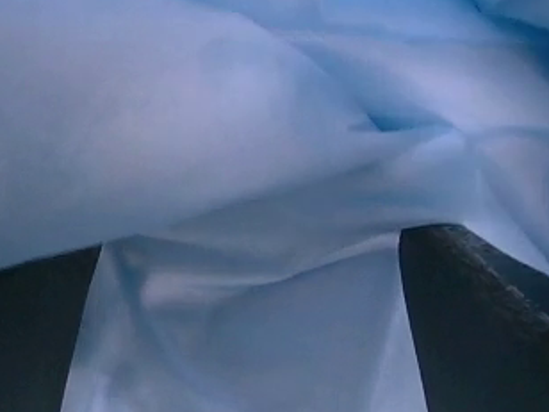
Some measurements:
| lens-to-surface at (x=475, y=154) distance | 5.0 inches. |
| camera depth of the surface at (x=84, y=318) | 5.1 inches. |
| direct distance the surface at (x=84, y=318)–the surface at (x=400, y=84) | 2.8 inches. |
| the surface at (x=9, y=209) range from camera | 3.9 inches. |
